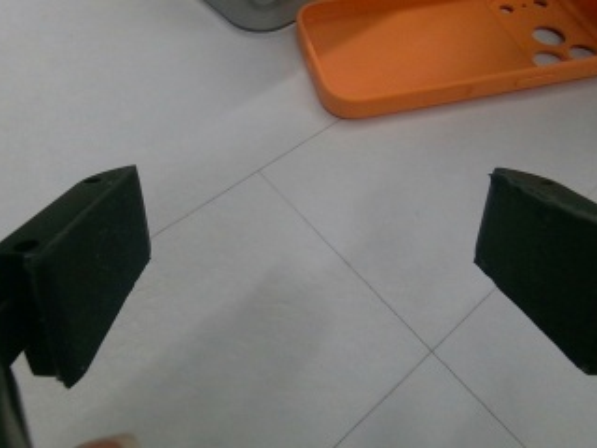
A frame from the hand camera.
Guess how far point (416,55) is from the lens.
8.0 inches

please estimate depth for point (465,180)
6.6 inches

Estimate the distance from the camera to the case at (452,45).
8.1 inches

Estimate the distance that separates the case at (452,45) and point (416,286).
5.3 inches

